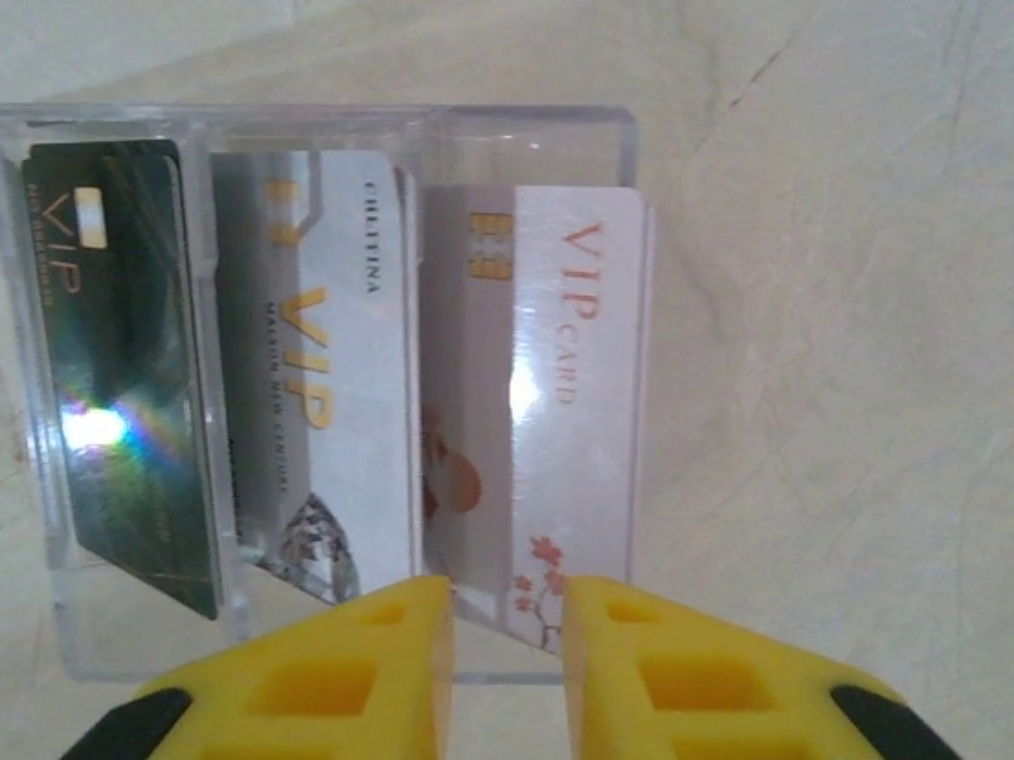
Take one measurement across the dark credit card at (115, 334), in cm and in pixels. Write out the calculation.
Real size ≈ 8.6 cm
Opposite edges: (98, 144), (139, 577)
Apparent size = sqrt((139 - 98)^2 + (577 - 144)^2) = 435 px
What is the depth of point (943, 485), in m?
0.218
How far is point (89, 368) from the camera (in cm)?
14.2
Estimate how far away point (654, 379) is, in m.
0.191
